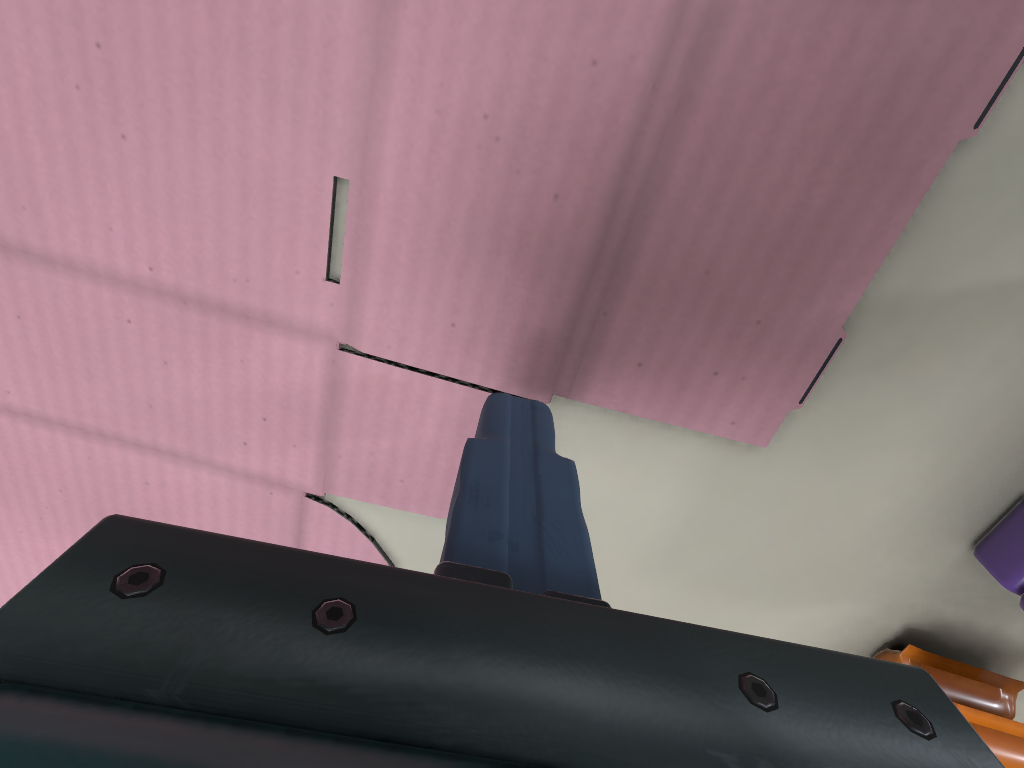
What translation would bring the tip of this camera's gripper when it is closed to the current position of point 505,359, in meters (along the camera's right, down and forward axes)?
(-0.002, -0.021, 0.016)

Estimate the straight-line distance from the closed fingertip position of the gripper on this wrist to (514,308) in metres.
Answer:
0.04

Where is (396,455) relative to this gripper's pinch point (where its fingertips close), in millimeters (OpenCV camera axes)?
(-45, 15, 40)

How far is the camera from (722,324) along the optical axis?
0.507ft

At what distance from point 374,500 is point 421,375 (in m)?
0.06

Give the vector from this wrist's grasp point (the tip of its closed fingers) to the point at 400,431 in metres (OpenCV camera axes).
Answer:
(-0.042, 0.005, 0.035)

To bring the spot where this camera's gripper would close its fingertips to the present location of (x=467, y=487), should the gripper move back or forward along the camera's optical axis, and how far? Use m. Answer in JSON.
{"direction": "back", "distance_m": 0.050}

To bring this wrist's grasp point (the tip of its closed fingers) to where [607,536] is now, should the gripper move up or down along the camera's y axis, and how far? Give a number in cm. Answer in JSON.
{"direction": "down", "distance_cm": 5.0}

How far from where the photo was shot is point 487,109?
0.441ft

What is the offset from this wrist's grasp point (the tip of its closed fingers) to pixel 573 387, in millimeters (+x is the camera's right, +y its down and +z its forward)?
(21, -11, 19)

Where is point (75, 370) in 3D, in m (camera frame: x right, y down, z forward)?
(-0.167, -0.005, 0.189)

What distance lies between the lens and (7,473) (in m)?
0.22

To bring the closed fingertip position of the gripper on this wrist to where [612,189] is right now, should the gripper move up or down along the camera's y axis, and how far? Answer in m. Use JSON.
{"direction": "up", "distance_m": 0.068}

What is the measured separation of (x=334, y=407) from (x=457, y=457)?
5.0cm

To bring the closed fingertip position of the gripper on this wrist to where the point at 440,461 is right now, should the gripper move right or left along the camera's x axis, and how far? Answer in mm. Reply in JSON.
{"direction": "left", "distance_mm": 28}

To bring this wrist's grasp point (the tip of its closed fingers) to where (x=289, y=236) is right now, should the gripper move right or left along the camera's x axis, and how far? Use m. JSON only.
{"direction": "left", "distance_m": 0.070}

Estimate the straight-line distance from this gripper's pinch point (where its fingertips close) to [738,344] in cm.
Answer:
7.6

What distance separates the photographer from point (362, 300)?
16.4cm

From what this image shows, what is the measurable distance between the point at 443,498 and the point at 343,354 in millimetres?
70

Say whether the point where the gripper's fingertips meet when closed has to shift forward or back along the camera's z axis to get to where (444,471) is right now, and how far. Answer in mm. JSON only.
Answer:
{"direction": "forward", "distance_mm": 41}
